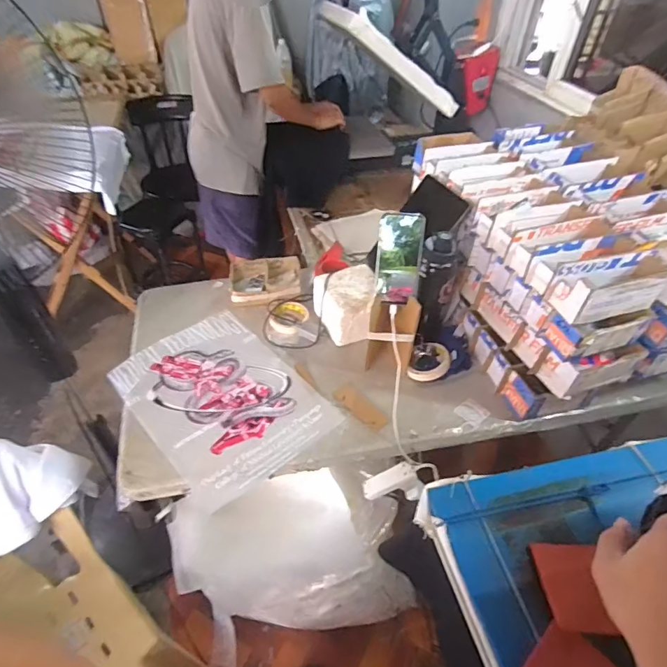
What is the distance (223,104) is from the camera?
5.011 ft

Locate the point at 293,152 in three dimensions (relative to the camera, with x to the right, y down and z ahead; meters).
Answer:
(-0.146, -0.653, 1.640)

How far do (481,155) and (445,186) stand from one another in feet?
0.495

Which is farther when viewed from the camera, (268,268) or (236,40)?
(236,40)

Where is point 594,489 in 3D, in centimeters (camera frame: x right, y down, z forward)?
(34.6, 20.8, 59.2)

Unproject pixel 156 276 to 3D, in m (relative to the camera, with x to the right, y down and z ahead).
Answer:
(-0.984, -0.314, 2.440)

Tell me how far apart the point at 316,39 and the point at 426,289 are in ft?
7.045

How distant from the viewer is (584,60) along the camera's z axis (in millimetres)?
1548

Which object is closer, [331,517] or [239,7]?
[331,517]

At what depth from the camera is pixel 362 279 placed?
1060 mm

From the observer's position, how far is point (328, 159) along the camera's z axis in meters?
1.662

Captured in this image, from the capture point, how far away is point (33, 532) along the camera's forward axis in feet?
2.765

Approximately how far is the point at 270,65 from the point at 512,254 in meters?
1.105

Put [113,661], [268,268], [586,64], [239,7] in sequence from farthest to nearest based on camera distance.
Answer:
[586,64] → [239,7] → [268,268] → [113,661]

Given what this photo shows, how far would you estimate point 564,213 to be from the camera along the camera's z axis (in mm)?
900

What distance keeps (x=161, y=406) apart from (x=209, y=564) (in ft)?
1.114

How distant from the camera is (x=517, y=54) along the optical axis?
72.66 inches

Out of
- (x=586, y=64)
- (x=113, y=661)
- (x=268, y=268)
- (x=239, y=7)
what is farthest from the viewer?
(x=586, y=64)

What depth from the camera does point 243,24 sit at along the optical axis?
1.392 meters

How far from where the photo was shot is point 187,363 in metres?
1.005

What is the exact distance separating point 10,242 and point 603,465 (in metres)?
2.092

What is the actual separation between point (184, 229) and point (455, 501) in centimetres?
250.2

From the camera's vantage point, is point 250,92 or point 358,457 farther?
point 250,92
